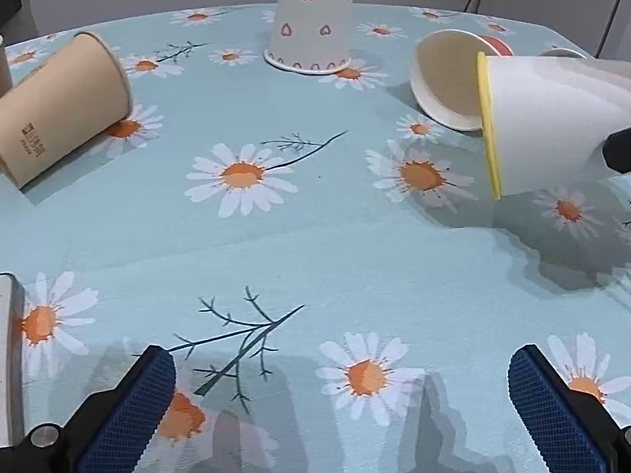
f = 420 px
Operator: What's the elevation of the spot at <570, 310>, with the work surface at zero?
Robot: 0.0 cm
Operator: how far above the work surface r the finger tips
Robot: 2.9 cm
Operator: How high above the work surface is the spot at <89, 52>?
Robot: 6.0 cm
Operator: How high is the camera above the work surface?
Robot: 14.8 cm
